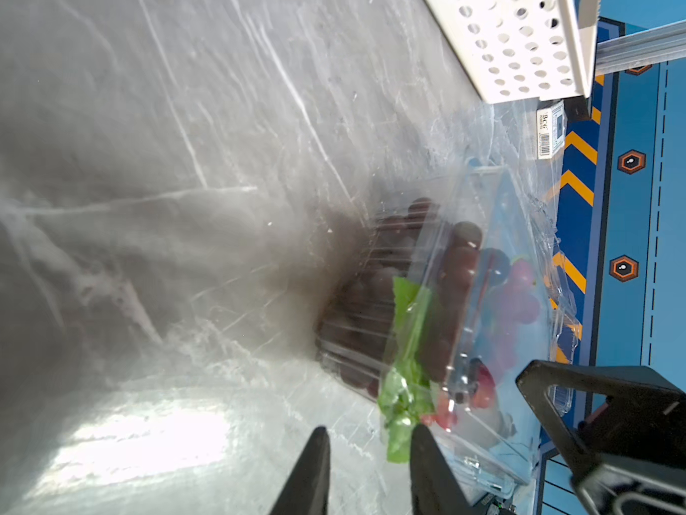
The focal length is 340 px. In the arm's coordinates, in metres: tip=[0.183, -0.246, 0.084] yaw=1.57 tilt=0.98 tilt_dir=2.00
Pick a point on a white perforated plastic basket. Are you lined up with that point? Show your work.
White perforated plastic basket: pixel (502, 1)
Where the gripper would land, going straight down: (238, 377)
Error right in the image ≈ 0.152 m
Error up in the image ≈ 0.178 m
Image right, in the arm's axes = (cos(yaw), sin(yaw)) = (cos(1.57), sin(1.57)) = (0.001, 1.000)
Image up, in the arm's axes = (-sin(yaw), cos(yaw)) = (-1.000, 0.001)
Move = error right × image right + error up × image up = 0.152 × (0.001, 1.000) + 0.178 × (-1.000, 0.001) = (-0.178, 0.152) m
Goal = tip + move = (0.183, -0.246) + (-0.178, 0.152) = (0.005, -0.094) m
Length of the move = √((-0.178)² + 0.152²) = 0.234 m
Lined up (within 0.02 m)? 0.234 ≥ 0.02, so no
